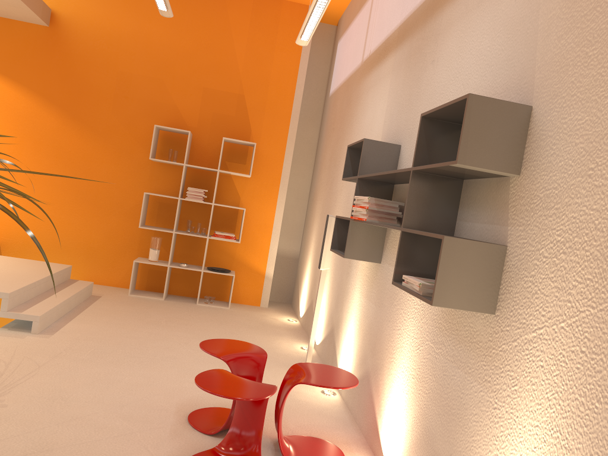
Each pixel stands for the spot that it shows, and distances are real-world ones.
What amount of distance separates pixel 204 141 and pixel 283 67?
1349mm

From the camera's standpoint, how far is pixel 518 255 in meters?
1.89

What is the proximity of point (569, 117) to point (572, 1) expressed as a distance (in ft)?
1.40

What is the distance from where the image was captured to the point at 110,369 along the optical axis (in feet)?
12.1

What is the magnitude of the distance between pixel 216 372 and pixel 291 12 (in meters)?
5.21

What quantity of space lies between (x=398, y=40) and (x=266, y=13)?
123 inches

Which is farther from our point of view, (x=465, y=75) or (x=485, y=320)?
(x=465, y=75)

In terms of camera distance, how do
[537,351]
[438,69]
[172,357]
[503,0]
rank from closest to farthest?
[537,351] < [503,0] < [438,69] < [172,357]

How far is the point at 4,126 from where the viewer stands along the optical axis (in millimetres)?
6188

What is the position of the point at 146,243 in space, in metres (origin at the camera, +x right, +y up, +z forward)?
(-1.94, -0.19, 6.49)

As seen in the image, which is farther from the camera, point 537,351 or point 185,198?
point 185,198

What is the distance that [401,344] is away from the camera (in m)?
2.88

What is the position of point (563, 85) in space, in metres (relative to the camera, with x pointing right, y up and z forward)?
(0.88, 0.48, 1.78)

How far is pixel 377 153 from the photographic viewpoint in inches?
135

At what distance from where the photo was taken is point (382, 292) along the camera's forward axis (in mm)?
3342

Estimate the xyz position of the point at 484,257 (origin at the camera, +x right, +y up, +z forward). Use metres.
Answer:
(0.67, -0.11, 1.96)

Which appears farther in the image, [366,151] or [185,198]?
[185,198]

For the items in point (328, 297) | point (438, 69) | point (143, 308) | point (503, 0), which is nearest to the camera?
point (503, 0)

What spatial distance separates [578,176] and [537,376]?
64 cm

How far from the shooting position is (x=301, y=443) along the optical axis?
3.00 m

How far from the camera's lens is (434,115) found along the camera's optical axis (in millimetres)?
2315

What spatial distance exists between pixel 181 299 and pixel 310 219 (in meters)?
1.86

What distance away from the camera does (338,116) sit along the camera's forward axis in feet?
19.2
